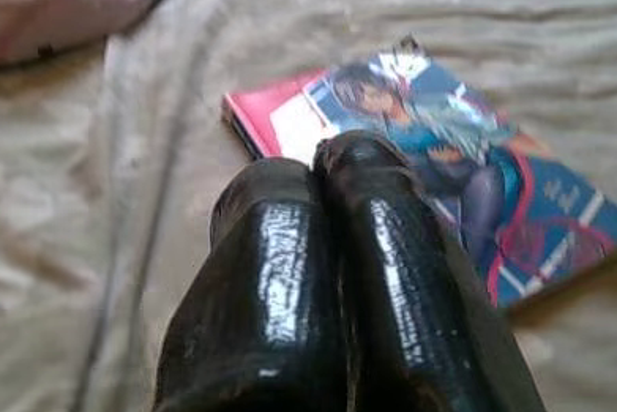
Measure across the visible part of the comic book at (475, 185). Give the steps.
Real size: about 22.1 cm
Edge pixels: (300, 77), (601, 262)
Size in the image = sqrt((601 - 300)^2 + (262 - 77)^2) = 353 px
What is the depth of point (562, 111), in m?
0.421
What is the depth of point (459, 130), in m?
0.397
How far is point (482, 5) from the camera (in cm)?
52.1
